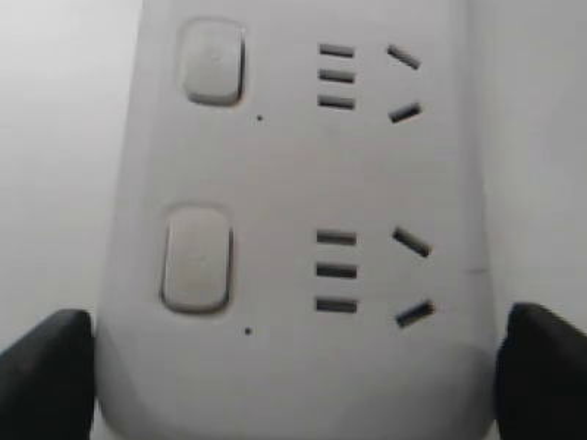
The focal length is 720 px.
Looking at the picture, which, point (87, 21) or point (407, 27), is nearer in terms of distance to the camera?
point (407, 27)

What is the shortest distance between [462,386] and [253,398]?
0.114ft

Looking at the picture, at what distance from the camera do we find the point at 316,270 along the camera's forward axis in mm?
122

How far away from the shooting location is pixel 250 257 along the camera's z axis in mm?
120

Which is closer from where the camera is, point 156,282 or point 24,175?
point 156,282

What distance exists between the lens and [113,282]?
11.7cm

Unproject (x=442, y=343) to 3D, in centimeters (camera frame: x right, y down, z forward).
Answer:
(2.5, 2.1, 12.1)

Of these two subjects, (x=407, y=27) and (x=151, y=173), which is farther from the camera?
(x=407, y=27)

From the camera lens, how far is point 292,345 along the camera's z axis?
11.6 cm

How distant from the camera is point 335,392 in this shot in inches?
4.51

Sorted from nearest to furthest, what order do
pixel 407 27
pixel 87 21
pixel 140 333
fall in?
pixel 140 333 → pixel 407 27 → pixel 87 21

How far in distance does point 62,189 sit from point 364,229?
0.243 feet

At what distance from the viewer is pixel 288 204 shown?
125 mm

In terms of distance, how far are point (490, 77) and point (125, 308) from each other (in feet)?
0.41

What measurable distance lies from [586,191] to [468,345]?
0.08m

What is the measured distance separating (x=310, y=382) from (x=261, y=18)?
72 millimetres

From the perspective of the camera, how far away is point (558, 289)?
174 mm

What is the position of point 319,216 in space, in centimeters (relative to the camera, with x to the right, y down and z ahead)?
(0.4, -0.1, 12.5)

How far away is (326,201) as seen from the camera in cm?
12.7

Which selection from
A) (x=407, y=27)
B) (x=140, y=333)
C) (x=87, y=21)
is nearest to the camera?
(x=140, y=333)

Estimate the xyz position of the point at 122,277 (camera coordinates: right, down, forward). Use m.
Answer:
(-0.028, 0.009, 0.117)

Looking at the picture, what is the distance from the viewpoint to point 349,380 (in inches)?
4.55

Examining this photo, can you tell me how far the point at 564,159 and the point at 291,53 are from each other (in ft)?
0.29
